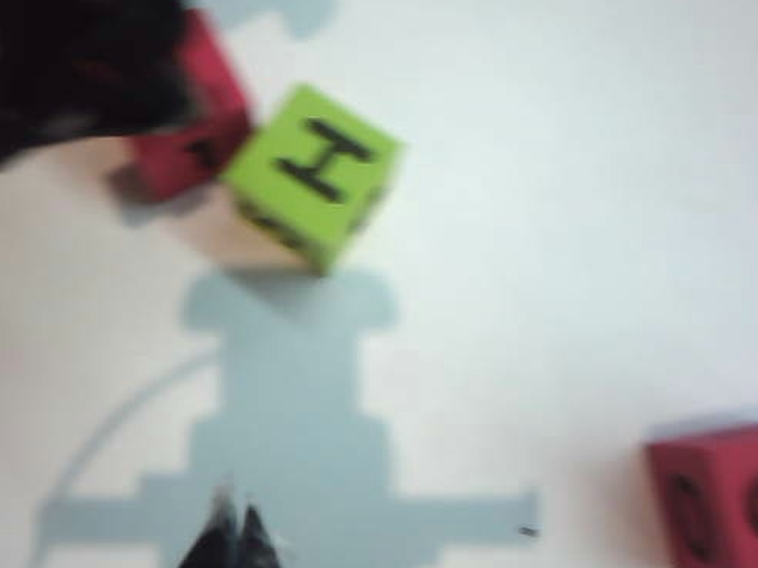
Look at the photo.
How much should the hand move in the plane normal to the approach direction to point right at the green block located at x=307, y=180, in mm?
6 mm to the right / 37 mm down.
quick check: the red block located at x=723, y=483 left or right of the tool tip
Right.
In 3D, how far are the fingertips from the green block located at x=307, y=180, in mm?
Approximately 186 mm.
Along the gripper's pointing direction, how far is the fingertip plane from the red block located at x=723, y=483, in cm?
Approximately 10 cm.
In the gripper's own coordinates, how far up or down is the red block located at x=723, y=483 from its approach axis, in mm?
110 mm down.
